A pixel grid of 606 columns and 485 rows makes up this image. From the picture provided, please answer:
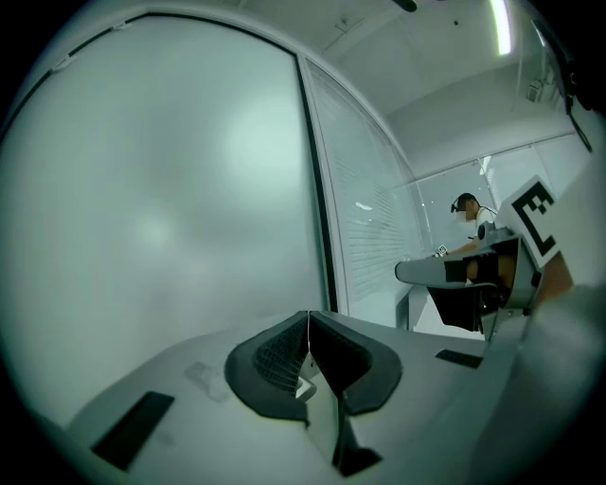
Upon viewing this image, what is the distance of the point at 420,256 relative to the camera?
1108 millimetres

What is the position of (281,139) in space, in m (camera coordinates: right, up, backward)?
(-0.056, 0.243, -0.299)

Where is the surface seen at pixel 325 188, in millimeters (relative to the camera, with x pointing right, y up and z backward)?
(47, 122, -321)

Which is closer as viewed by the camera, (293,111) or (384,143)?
(293,111)

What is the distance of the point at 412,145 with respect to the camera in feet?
6.44

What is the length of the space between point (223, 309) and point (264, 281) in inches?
3.03

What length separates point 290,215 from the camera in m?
0.28

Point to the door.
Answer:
(161, 219)

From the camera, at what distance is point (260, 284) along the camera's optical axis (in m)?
0.23

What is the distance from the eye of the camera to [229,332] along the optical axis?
0.587 ft

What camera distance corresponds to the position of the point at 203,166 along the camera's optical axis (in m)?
0.19

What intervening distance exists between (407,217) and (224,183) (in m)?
1.17

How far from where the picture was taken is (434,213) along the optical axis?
188.1cm

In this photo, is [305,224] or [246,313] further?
[305,224]

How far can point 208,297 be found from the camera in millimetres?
172

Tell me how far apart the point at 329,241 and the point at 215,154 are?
276mm

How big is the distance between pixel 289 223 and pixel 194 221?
164 millimetres

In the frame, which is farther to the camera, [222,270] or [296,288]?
[296,288]
